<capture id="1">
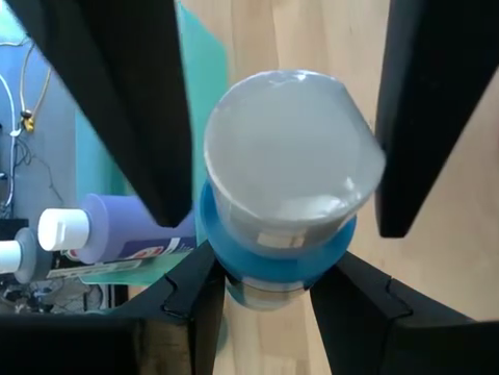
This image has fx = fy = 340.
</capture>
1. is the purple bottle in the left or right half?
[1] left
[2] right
[1] left
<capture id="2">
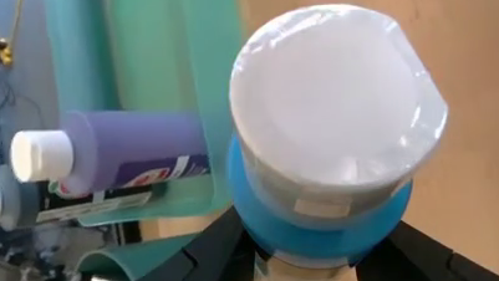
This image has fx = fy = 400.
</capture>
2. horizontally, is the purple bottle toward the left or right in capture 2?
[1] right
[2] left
[2] left
